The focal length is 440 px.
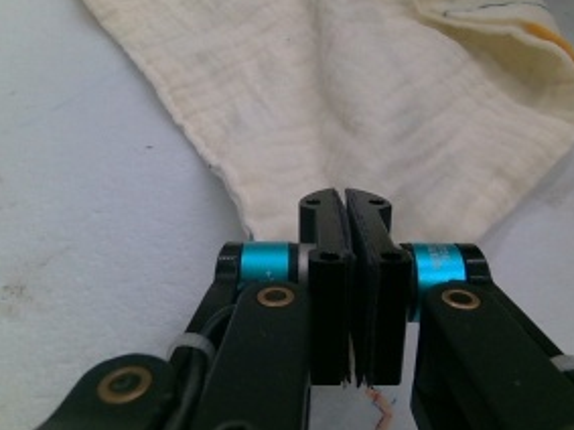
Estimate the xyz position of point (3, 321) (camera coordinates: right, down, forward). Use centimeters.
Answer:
(-8.0, 3.0, 12.6)

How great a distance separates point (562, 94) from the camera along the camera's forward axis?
0.165m

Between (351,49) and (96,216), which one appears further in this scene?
(351,49)

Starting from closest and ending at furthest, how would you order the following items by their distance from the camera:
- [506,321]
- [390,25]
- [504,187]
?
[506,321] < [504,187] < [390,25]

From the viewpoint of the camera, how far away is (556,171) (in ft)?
0.507

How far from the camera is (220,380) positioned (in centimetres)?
5.5

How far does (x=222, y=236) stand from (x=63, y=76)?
0.331ft

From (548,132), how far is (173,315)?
145mm

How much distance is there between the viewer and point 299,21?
19.5 centimetres

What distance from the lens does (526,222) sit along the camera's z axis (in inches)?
5.62

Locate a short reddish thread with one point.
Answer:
(382, 410)

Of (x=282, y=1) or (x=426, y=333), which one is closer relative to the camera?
(x=426, y=333)

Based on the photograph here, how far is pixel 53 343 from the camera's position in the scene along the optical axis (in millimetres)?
123

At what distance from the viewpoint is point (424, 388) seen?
7.3cm

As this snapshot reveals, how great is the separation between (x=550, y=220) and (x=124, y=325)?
139 mm

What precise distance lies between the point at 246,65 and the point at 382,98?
5.8cm

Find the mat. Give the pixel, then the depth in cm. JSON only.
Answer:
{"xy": [311, 98], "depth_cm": 16.9}

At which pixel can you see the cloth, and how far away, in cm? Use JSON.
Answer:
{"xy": [355, 76], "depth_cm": 16.7}

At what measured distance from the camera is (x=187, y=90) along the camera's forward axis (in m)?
0.172

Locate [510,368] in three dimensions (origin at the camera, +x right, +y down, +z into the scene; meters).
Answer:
(0.028, 0.019, 0.055)
